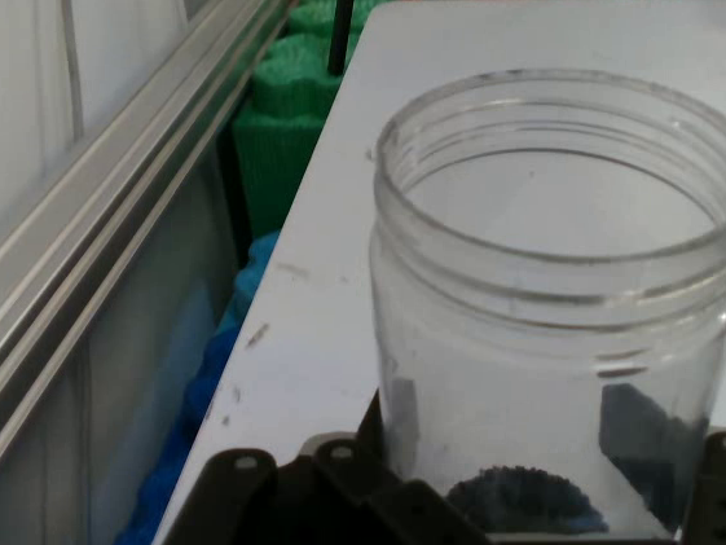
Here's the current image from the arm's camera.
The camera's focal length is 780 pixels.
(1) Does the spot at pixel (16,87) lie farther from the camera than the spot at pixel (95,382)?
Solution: no
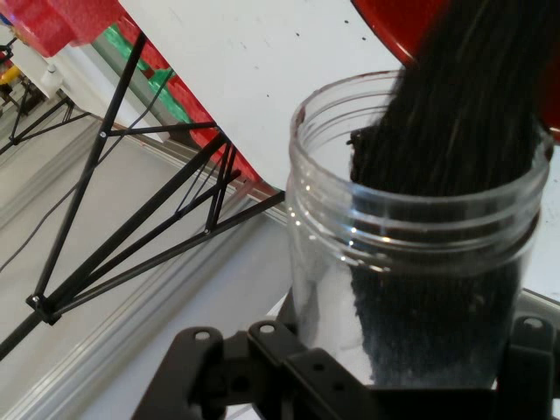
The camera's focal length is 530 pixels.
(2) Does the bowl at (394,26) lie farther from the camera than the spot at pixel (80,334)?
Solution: no
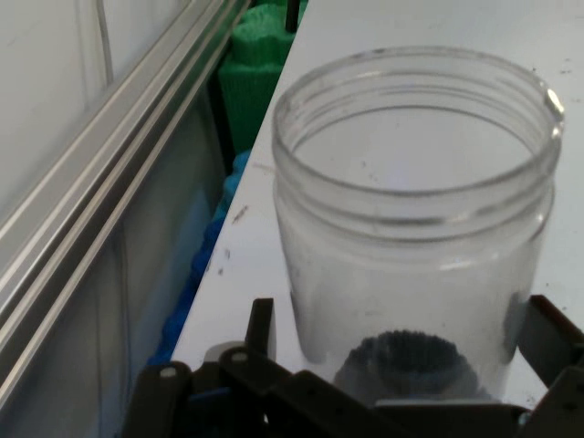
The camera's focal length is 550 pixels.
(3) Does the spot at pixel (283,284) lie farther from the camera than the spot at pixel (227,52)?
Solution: no
